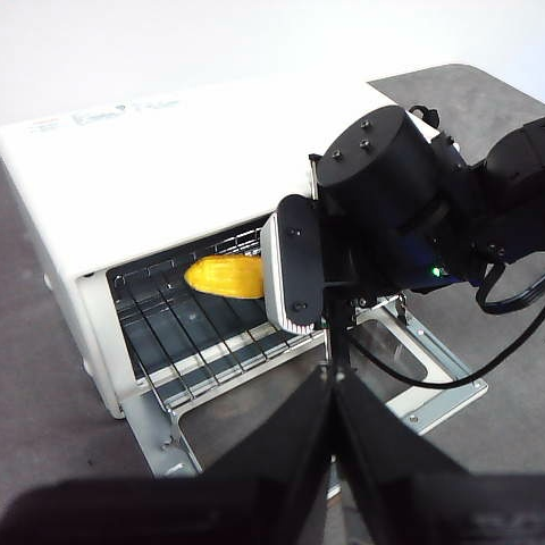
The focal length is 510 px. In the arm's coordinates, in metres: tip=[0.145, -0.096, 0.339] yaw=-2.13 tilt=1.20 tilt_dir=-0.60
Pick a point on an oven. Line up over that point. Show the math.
Oven: pixel (187, 148)
Going straight down, the gripper lands: below the image
Error right in the image ≈ -0.111 m
Error up in the image ≈ 0.320 m
Image right, in the arm's axes = (cos(yaw), sin(yaw)) = (cos(-2.13), sin(-2.13)) = (-0.531, -0.848)
Image up, in the arm's axes = (-sin(yaw), cos(yaw)) = (0.848, -0.531)
Move = error right × image right + error up × image up = -0.111 × (-0.531, -0.848) + 0.320 × (0.848, -0.531) = (0.330, -0.076) m
New position = tip + move = (0.145, -0.096) + (0.330, -0.076) = (0.475, -0.172) m
Distance to move = √(0.330² + (-0.076)²) = 0.339 m
Lined up to begin with (within 0.02 m)? 0.339 ≥ 0.02, so no
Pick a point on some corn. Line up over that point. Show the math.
Corn: pixel (227, 275)
Going straight down, the gripper lands: below the image
Error right in the image ≈ -0.060 m
Error up in the image ≈ 0.187 m
Image right, in the arm's axes = (cos(yaw), sin(yaw)) = (cos(-2.13), sin(-2.13)) = (-0.531, -0.848)
Image up, in the arm's axes = (-sin(yaw), cos(yaw)) = (0.848, -0.531)
Move = error right × image right + error up × image up = -0.060 × (-0.531, -0.848) + 0.187 × (0.848, -0.531) = (0.190, -0.048) m
New position = tip + move = (0.145, -0.096) + (0.190, -0.048) = (0.335, -0.144) m
Distance to move = √(0.190² + (-0.048)²) = 0.196 m
Lined up to begin with (within 0.02 m)? 0.196 ≥ 0.02, so no
